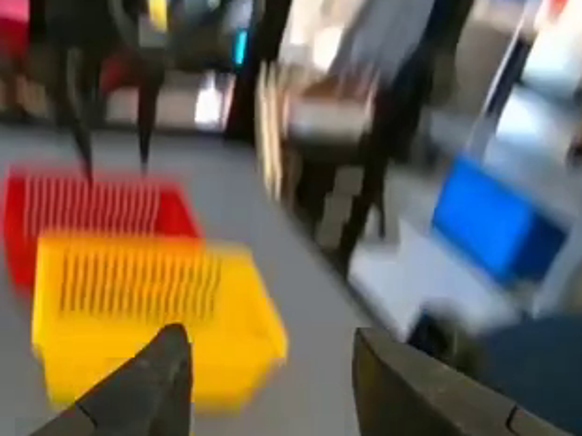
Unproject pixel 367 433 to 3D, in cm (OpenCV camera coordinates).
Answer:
(1.2, 3.4, 9.7)

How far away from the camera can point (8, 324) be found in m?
0.389

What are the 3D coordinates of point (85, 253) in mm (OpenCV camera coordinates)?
(-145, 25, 410)

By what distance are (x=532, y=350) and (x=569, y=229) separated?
1.973 meters

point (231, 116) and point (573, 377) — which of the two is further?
point (231, 116)

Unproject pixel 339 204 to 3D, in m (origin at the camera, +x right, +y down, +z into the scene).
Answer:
(0.067, -0.018, 0.910)

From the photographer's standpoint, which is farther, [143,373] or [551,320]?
[551,320]

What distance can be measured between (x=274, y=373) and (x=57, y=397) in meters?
0.155

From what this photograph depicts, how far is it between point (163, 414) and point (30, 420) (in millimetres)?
302

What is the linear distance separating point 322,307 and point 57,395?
25.2 centimetres

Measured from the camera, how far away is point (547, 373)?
59.7 cm

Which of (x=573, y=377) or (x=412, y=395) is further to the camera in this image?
(x=573, y=377)

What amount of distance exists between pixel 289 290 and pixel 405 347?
443 mm

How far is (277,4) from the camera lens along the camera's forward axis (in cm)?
73.2

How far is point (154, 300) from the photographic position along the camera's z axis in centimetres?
44.3

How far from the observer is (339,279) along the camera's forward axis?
581 mm

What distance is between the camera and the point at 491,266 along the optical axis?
2.582m

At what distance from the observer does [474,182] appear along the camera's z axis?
2.717 metres

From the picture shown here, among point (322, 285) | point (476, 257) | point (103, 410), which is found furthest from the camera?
point (476, 257)

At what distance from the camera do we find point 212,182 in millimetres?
696

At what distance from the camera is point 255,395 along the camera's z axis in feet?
1.327

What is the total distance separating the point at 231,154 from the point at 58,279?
16.34 inches

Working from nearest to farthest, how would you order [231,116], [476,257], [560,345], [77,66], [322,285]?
[77,66] → [322,285] → [560,345] → [231,116] → [476,257]
